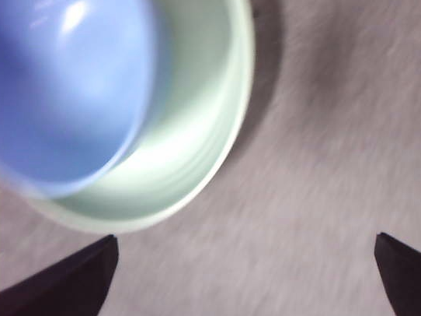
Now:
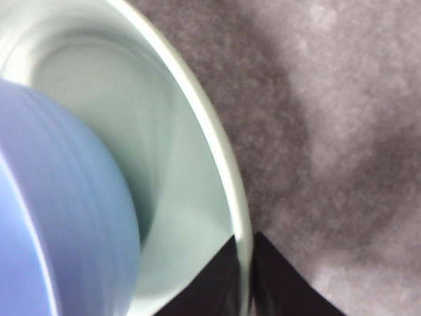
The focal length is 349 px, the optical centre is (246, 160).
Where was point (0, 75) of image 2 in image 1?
out of view
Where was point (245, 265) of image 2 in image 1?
moved
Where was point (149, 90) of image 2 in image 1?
out of view
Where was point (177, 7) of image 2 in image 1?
out of view
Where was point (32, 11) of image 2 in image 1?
out of view
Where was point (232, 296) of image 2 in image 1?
on the gripper
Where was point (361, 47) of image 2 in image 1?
out of view
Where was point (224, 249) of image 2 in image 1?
on the gripper
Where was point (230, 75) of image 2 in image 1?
out of view
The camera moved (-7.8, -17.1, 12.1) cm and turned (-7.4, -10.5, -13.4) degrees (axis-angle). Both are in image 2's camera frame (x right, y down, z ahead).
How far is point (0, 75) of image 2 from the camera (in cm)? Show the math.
In image 1: out of view, so can't triangulate
Estimated depth ≈ 15.9 cm
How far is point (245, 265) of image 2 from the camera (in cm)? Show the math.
In image 1: it moved, so can't triangulate
Estimated depth ≈ 10.0 cm
